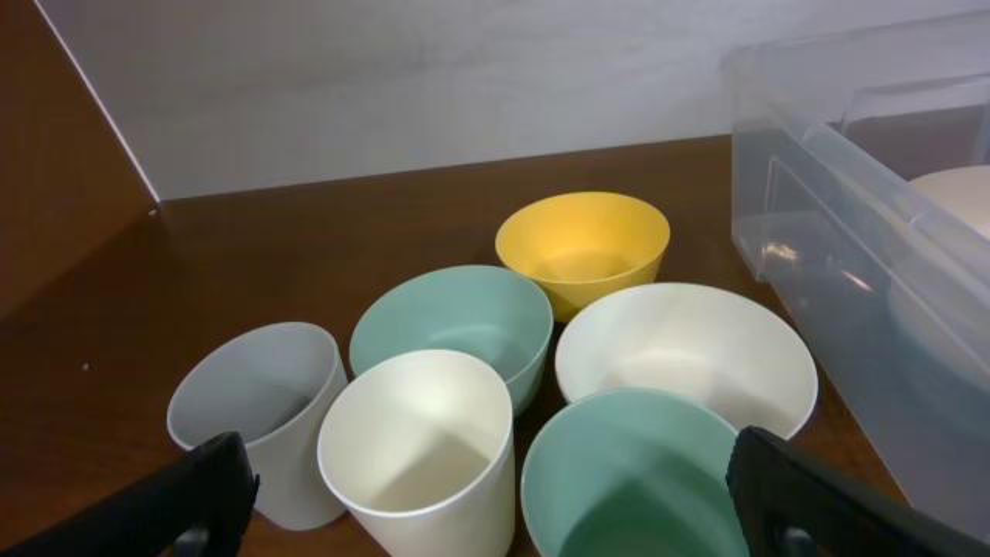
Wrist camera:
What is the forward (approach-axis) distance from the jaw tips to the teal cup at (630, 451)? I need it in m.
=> 0.080 meters
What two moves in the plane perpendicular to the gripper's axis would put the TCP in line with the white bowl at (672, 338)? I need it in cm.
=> right: 10.4 centimeters / down: 8.9 centimeters
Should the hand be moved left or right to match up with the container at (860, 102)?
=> right
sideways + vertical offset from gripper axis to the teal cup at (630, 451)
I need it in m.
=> right: 0.054 meters / down: 0.078 meters
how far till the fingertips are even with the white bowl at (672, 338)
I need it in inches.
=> 7.1 inches
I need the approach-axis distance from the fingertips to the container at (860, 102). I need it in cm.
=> 29.9 centimeters
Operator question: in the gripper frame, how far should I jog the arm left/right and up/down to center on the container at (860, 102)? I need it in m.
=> right: 0.256 meters / up: 0.030 meters
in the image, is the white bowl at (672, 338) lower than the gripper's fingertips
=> no
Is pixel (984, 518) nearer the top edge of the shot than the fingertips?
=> no
